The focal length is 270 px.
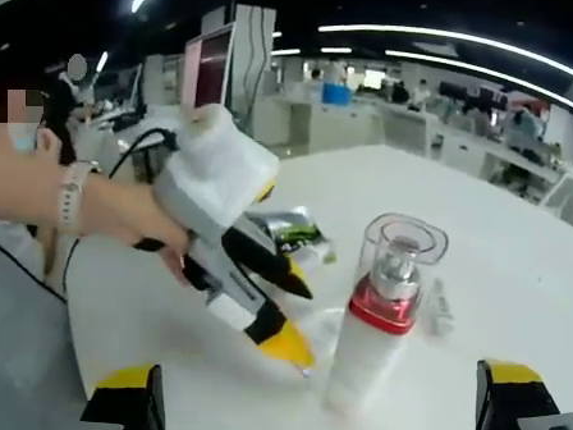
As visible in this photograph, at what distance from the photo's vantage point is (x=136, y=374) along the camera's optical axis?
0.083 metres

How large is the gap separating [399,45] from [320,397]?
5.662 metres

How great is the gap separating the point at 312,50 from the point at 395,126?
3690 mm

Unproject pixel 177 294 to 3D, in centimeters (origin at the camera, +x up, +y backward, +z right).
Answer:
(-9.3, -30.1, -13.5)

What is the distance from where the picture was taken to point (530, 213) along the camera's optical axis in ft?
2.016

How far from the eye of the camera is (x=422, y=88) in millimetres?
4335

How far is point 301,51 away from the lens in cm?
460.4

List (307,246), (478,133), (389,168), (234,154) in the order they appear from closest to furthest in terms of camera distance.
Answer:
1. (234,154)
2. (307,246)
3. (389,168)
4. (478,133)

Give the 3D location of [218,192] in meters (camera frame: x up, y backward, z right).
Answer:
(0.014, -0.166, -0.043)

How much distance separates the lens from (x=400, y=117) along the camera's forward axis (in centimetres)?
184.5

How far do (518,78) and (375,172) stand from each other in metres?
4.786

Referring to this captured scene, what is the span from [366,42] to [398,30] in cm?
69.2

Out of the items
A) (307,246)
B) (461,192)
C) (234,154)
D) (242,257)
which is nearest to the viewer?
(234,154)

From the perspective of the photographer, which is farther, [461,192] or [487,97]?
[487,97]

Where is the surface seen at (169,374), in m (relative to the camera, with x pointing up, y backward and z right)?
(-0.143, -0.206, -0.115)

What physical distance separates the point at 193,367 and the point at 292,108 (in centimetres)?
370.4

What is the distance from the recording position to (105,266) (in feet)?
1.112

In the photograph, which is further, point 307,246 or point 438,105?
point 438,105

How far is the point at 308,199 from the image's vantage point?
558 mm

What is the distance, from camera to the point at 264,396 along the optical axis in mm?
194

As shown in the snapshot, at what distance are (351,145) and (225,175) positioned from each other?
2.672 meters

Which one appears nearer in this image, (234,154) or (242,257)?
(234,154)

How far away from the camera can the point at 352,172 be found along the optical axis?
73.3 centimetres
